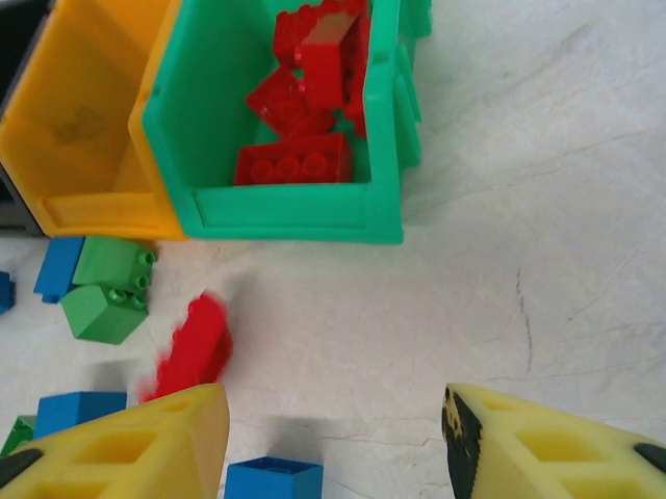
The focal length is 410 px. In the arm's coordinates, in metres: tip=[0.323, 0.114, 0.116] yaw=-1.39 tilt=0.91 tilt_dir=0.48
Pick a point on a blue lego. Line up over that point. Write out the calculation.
Blue lego: at (264, 477)
Going straight down, the gripper lands at: (416, 413)
Error right in the image: about -0.058 m
Error up in the image: about -0.024 m
Image right, in the arm's axes = (cos(yaw), sin(yaw)) = (cos(-1.39), sin(-1.39)) = (0.180, -0.984)
Image up, in the arm's axes = (-sin(yaw), cos(yaw)) = (0.984, 0.180)
Move = error right * image right + error up * image up = -0.058 * (0.180, -0.984) + (-0.024) * (0.984, 0.180) = (-0.034, 0.053) m
Goal = tip + move = (0.323, 0.114) + (-0.034, 0.053) = (0.289, 0.167) m
Length of the move = sqrt((-0.034)^2 + 0.053^2) = 0.063 m
Already lined up (within 0.02 m)? 0.063 >= 0.02, so no
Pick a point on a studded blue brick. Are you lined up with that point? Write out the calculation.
Studded blue brick: at (63, 411)
Going straight down, the gripper lands at: (416, 413)
Error right in the image: about -0.182 m
Error up in the image: about 0.003 m
Image right, in the arm's axes = (cos(yaw), sin(yaw)) = (cos(-1.39), sin(-1.39)) = (0.180, -0.984)
Image up, in the arm's axes = (-sin(yaw), cos(yaw)) = (0.984, 0.180)
Move = error right * image right + error up * image up = -0.182 * (0.180, -0.984) + 0.003 * (0.984, 0.180) = (-0.030, 0.180) m
Goal = tip + move = (0.323, 0.114) + (-0.030, 0.180) = (0.293, 0.294) m
Length of the move = sqrt((-0.030)^2 + 0.180^2) = 0.182 m
Lined up (within 0.02 m)? 0.182 >= 0.02, so no
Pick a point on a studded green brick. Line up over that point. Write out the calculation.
Studded green brick: at (102, 314)
Going straight down, the gripper lands at: (416, 413)
Error right in the image: about -0.168 m
Error up in the image: about 0.054 m
Image right, in the arm's axes = (cos(yaw), sin(yaw)) = (cos(-1.39), sin(-1.39)) = (0.180, -0.984)
Image up, in the arm's axes = (-sin(yaw), cos(yaw)) = (0.984, 0.180)
Move = error right * image right + error up * image up = -0.168 * (0.180, -0.984) + 0.054 * (0.984, 0.180) = (0.023, 0.175) m
Goal = tip + move = (0.323, 0.114) + (0.023, 0.175) = (0.346, 0.289) m
Length of the move = sqrt(0.023^2 + 0.175^2) = 0.177 m
Already lined up (within 0.02 m)? 0.177 >= 0.02, so no
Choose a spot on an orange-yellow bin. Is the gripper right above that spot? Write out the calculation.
Orange-yellow bin: at (81, 166)
Going straight down, the gripper lands at: (416, 413)
Error right in the image: about -0.212 m
Error up in the image: about 0.163 m
Image right, in the arm's axes = (cos(yaw), sin(yaw)) = (cos(-1.39), sin(-1.39)) = (0.180, -0.984)
Image up, in the arm's axes = (-sin(yaw), cos(yaw)) = (0.984, 0.180)
Move = error right * image right + error up * image up = -0.212 * (0.180, -0.984) + 0.163 * (0.984, 0.180) = (0.122, 0.238) m
Goal = tip + move = (0.323, 0.114) + (0.122, 0.238) = (0.445, 0.352) m
Length of the move = sqrt(0.122^2 + 0.238^2) = 0.267 m
Lined up (within 0.02 m)? 0.267 >= 0.02, so no
